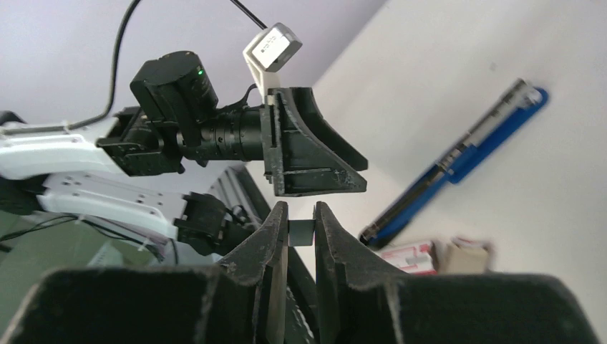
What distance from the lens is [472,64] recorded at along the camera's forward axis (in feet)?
1.526

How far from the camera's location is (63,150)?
0.360 metres

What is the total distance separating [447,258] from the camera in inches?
13.35

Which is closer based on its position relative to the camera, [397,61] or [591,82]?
[591,82]

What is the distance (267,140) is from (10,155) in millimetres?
336

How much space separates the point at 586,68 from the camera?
0.349 metres

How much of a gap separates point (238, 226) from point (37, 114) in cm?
48.4

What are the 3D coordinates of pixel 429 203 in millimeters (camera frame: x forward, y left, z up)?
(392, -157, -39)

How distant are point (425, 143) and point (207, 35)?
0.536 metres

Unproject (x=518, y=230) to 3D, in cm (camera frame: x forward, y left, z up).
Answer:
(30.9, -21.5, -5.9)

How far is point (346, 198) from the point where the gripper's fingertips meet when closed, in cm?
35.0

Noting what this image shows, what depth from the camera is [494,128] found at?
36.6 centimetres

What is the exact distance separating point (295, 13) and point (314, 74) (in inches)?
6.14

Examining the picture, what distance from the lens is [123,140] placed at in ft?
1.105

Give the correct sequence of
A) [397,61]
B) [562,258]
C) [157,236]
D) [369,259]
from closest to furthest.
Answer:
[369,259] → [562,258] → [397,61] → [157,236]

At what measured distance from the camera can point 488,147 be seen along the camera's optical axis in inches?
14.61

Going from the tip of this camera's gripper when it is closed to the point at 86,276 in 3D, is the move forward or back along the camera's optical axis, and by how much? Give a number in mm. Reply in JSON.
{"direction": "back", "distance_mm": 116}

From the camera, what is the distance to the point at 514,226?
12.33 inches

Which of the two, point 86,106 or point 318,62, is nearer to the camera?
point 86,106

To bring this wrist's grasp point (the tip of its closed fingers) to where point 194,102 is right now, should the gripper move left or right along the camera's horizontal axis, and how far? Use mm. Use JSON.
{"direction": "left", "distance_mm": 105}

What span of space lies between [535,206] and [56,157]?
0.544m

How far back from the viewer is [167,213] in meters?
0.482

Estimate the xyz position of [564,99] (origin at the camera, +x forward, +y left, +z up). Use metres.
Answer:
(0.347, -0.294, 0.083)

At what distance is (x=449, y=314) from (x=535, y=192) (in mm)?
362

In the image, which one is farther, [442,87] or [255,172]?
[255,172]

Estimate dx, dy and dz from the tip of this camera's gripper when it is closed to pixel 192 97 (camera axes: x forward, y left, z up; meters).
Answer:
(0.140, 0.105, 0.087)

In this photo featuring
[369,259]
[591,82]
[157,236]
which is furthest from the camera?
[157,236]
